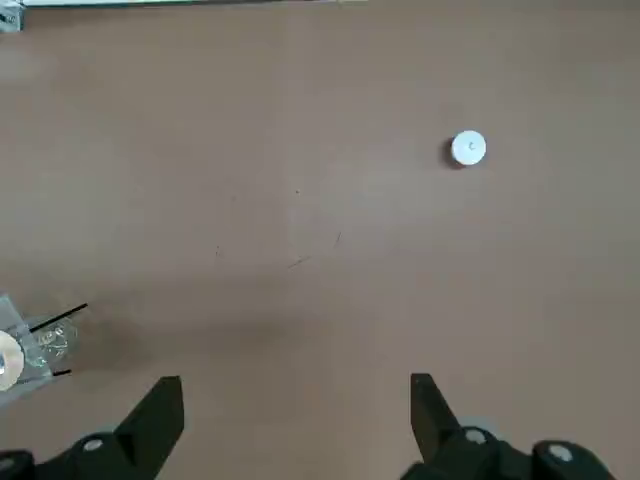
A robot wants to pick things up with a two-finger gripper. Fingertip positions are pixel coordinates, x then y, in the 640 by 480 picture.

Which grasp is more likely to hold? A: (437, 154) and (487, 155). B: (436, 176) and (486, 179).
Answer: A

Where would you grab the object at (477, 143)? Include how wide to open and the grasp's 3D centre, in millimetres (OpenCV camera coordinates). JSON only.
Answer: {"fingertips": [[452, 132], [472, 170]], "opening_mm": 69, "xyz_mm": [223, -142, 609]}

